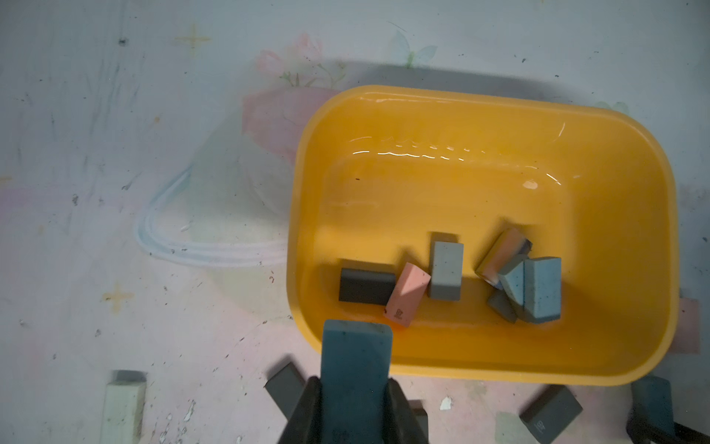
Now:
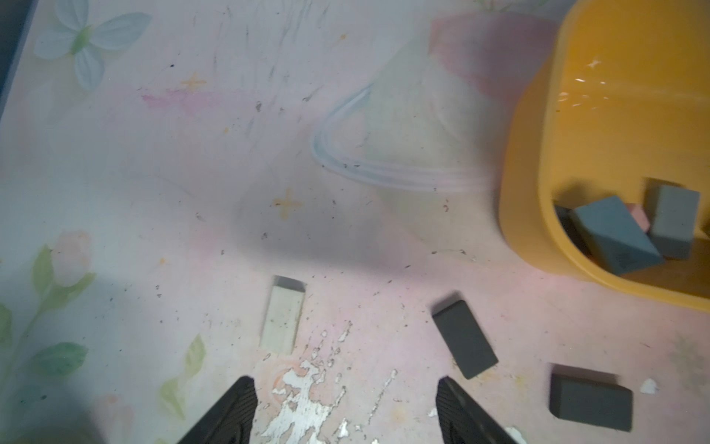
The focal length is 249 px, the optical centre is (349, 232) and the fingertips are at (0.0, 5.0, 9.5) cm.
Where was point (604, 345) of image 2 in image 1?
[410, 377]
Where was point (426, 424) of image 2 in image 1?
out of view
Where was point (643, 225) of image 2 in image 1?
[422, 280]
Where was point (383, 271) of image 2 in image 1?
[220, 347]
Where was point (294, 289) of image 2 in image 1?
[131, 383]
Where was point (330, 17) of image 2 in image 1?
[141, 100]
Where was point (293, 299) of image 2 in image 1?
[129, 394]
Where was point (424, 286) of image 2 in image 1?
[258, 354]
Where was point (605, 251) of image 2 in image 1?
[383, 312]
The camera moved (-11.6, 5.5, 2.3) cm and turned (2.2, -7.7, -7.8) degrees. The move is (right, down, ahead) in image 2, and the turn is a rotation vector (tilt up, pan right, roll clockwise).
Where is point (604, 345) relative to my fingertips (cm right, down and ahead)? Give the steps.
Same point in image 1: (410, 377)
Lens distortion: small
Without the rotation = (410, 377) rotated by (-2.2, 7.7, 7.8) degrees = (426, 406)
Parallax in x = 426 - 604 = -178 px
Pixels from centre = 426 - 349 = 77 px
Depth = (focal length × move right - pixels from centre × move ahead) / parallax = (249 × (-11.6) - 77 × 2.3) / (-178) = (-2888.4 - 177.1) / (-178) = -3065.5 / (-178) = 17.2 cm
Right of the camera ≈ 17.7 cm
Down from the camera ≈ 7.3 cm
From the fingertips = (right, down, depth) - fingertips = (17.7, 7.3, 17.2) - (0.0, 5.0, 9.5) = (17.7, 2.3, 7.7) cm
If I closed now, would that point be between the fingertips? no
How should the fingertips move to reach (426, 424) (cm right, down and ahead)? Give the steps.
Same point in image 1: out of view, so can't triangulate
Depth by eye ≈ 17.7 cm
Right of the camera ≈ 5.6 cm
Down from the camera ≈ 12.8 cm
From the fingertips = (right, down, depth) - fingertips = (5.6, 12.8, 17.7) - (0.0, 5.0, 9.5) = (5.6, 7.8, 8.2) cm
If I closed now, would that point be between the fingertips? no
